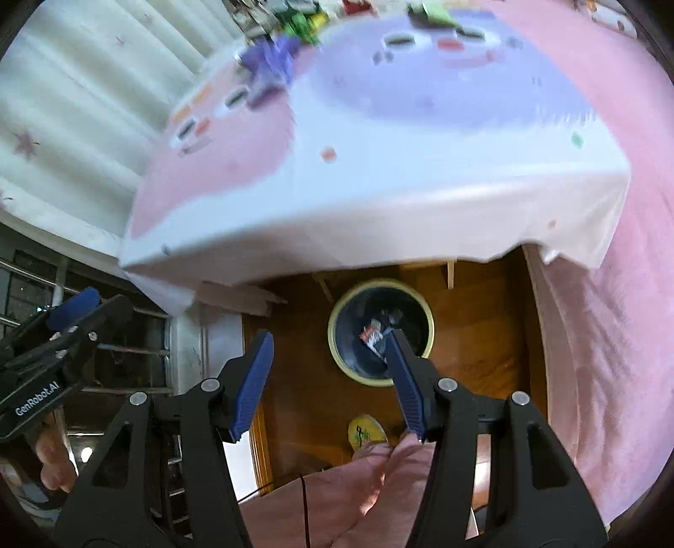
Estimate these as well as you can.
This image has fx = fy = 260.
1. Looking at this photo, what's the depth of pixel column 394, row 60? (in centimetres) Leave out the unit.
22.0
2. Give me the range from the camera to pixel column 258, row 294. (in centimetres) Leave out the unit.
77.7
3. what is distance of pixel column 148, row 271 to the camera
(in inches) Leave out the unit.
12.3
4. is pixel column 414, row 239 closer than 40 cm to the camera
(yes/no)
yes
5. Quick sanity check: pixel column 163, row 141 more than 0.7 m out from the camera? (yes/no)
no
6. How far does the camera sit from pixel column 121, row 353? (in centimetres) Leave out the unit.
49.0
